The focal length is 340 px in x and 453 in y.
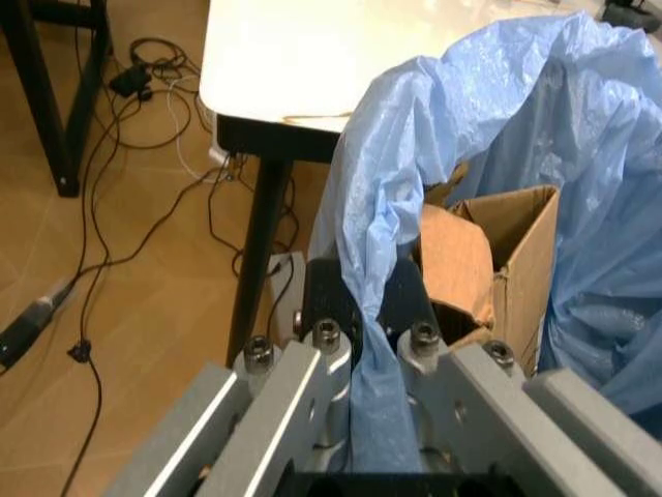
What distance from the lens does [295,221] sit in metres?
1.298

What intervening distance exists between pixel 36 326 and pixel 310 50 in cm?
93.2

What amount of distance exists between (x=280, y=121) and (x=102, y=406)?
81.9cm

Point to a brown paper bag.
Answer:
[485, 260]

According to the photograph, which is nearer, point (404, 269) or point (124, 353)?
point (404, 269)

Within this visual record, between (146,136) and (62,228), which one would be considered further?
(146,136)

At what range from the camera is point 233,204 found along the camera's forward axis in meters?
1.260

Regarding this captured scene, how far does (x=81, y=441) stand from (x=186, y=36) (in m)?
1.509

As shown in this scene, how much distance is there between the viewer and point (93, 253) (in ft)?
3.397

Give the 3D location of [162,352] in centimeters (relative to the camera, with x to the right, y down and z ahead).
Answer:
(-47.0, 21.3, 94.2)

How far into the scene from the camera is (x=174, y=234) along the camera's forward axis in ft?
3.733

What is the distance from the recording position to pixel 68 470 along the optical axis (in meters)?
0.770

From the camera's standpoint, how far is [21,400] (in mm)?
811

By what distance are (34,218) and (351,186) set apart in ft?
4.291

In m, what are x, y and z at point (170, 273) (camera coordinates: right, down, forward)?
(-0.506, 0.052, 1.063)

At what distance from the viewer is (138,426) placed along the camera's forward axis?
844 millimetres

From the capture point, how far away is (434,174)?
0.164 m

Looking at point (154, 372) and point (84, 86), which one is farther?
point (84, 86)
